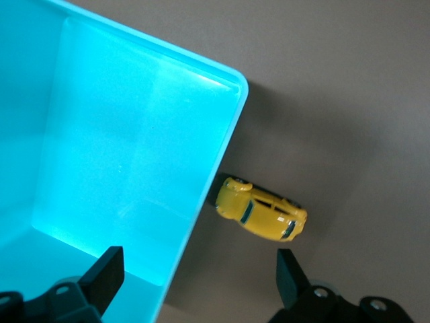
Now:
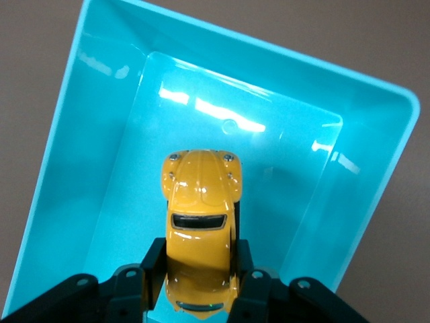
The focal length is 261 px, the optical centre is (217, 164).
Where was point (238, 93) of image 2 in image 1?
[146, 60]
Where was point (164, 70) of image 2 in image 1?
[80, 35]
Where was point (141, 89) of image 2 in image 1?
[61, 53]
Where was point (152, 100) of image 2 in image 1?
[72, 65]
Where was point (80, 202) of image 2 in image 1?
[12, 156]
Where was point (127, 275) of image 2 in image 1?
on the gripper
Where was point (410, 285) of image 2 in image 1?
[298, 239]
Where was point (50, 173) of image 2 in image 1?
out of view
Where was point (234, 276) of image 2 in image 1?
moved
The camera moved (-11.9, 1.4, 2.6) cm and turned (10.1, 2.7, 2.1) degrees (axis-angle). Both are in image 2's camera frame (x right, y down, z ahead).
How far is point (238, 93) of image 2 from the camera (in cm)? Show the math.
Same point in image 1: (146, 60)
Lens distortion: small
With the camera's turn undone = (146, 60) rotated by (-10.1, -2.7, -2.1) degrees = (134, 112)
Shift in x = 134 - 238 = -104 px
Pixels from centre = 134 - 217 = -83 px
Depth = (focal length * move right - pixels from centre * move ahead) / shift = (261 * (-11.9) - (-83) * 2.6) / (-104) = (-3105.9 - (-215.8)) / (-104) = -2890.1 / (-104) = 27.8 cm
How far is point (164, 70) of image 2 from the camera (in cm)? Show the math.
Same point in image 1: (80, 35)
Lens distortion: small
With the camera's turn undone = (80, 35) rotated by (-10.1, -2.7, -2.1) degrees = (70, 91)
Shift in x = 70 - 164 = -94 px
Pixels from centre = 70 - 217 = -147 px
Depth = (focal length * move right - pixels from centre * move ahead) / shift = (261 * (-11.9) - (-147) * 2.6) / (-94) = (-3105.9 - (-382.2)) / (-94) = -2723.7 / (-94) = 29.0 cm
